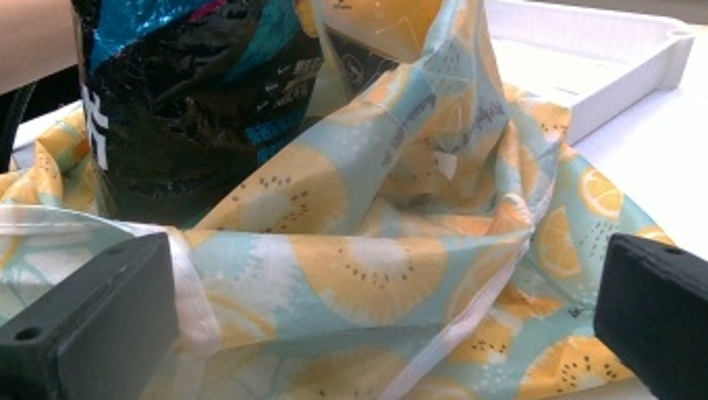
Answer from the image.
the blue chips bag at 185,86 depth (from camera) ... 123 millimetres
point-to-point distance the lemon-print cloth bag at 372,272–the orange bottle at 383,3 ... 99 millimetres
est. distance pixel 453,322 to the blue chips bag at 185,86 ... 106 millimetres
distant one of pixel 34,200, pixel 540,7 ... pixel 540,7
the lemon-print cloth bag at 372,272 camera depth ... 125 millimetres
